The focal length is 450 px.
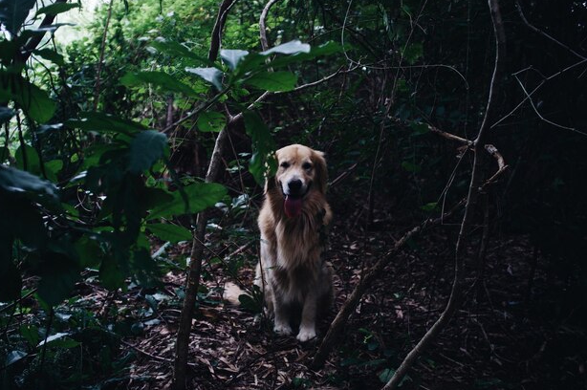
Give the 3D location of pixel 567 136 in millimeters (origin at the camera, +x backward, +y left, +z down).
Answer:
(-3543, -2156, -463)

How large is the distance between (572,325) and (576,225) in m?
0.84

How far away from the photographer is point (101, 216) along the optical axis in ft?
3.97

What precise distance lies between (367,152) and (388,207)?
3117 millimetres

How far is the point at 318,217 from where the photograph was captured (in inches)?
116

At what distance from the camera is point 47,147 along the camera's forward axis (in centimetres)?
443

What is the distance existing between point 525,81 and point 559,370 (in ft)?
6.85

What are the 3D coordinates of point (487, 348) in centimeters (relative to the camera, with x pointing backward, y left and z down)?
(-343, -148, 117)

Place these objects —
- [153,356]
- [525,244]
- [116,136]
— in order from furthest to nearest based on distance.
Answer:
[525,244] > [153,356] > [116,136]

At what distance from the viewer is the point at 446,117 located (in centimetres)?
347

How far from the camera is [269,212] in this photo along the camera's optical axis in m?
4.26

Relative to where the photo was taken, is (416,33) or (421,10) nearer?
(421,10)

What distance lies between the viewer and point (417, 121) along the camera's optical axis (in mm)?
2860

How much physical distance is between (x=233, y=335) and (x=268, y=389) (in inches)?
29.6

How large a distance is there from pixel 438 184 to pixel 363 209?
7.10 feet

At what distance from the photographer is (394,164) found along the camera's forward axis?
15.4 feet

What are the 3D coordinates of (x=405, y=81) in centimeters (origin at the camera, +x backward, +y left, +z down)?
(-294, -74, -74)

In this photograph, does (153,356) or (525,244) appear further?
(525,244)

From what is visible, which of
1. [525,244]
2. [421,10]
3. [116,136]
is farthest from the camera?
[525,244]

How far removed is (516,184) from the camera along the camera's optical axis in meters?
3.78

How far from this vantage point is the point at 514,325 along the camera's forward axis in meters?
3.72

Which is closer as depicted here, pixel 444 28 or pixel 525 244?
pixel 444 28

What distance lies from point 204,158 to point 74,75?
6.56ft
